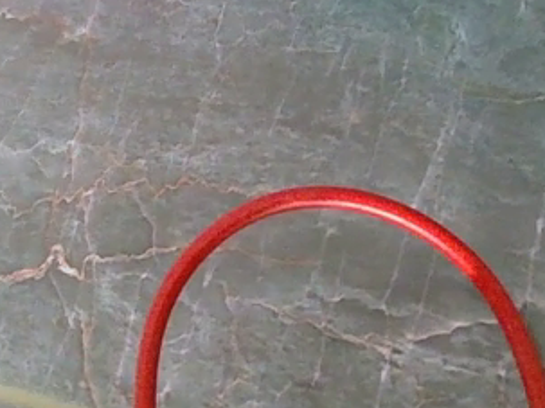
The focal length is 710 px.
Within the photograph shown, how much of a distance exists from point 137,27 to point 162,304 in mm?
79

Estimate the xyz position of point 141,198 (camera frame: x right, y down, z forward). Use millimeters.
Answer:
(-29, -1, 156)

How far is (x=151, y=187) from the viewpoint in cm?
15.6

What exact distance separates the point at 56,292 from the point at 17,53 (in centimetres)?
8.3

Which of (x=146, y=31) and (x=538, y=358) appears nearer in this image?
(x=538, y=358)

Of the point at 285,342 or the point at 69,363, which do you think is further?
the point at 69,363

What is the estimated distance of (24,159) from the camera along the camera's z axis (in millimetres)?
184

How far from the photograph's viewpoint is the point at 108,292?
15.0 centimetres

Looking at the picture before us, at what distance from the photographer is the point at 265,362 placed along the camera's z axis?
4.86 inches

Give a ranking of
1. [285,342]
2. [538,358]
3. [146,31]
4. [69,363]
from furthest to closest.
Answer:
[146,31] → [69,363] → [285,342] → [538,358]

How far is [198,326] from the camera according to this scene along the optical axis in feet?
0.440

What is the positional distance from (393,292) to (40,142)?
0.108 meters

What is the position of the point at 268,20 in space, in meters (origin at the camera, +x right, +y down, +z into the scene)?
(-0.001, -0.040, 0.158)

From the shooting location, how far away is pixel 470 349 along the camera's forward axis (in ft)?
0.346

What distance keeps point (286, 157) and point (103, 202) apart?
0.157 feet

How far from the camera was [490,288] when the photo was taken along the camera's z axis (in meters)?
0.107

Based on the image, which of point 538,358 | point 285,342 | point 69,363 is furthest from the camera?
point 69,363

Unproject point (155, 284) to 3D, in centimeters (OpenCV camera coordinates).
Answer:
(-2.4, 1.7, 14.4)

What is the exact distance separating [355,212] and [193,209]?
37 millimetres

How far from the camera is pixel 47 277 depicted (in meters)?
0.162

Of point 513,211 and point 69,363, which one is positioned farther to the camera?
point 69,363

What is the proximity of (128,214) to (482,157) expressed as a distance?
78 millimetres

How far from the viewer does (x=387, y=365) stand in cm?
11.1
